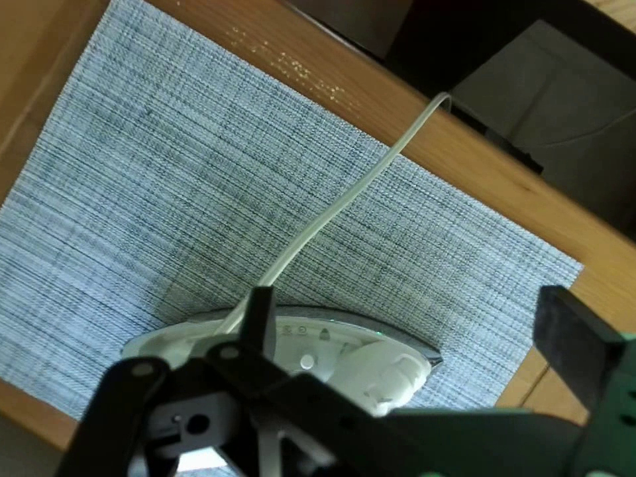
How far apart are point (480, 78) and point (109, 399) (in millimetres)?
1066

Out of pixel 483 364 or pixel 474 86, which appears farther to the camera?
pixel 474 86

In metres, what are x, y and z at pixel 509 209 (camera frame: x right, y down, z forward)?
(0.158, -0.024, 0.401)

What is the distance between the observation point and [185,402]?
4.31 inches

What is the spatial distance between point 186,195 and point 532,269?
11.59 inches

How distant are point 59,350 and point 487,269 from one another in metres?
0.37

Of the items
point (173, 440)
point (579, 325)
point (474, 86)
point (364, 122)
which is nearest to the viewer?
point (173, 440)

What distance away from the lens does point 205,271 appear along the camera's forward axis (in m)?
0.41

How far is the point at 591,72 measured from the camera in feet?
3.34

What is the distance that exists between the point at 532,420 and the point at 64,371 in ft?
1.38

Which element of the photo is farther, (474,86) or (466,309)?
(474,86)

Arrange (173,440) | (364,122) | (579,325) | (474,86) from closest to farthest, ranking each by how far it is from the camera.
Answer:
(173,440)
(579,325)
(364,122)
(474,86)

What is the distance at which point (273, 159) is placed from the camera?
40.3cm

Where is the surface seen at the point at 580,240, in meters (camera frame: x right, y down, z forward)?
(0.216, 0.001, 0.402)

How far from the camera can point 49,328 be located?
416 millimetres

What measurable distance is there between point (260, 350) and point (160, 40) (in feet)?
1.16

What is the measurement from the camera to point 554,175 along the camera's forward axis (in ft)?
3.41

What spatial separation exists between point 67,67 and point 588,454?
17.73 inches

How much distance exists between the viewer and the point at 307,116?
1.309 ft

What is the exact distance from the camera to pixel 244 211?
0.41m

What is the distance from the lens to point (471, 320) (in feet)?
1.33

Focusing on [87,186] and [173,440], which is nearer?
[173,440]

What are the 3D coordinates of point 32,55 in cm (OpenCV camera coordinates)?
(-23.8, -15.2, 40.5)
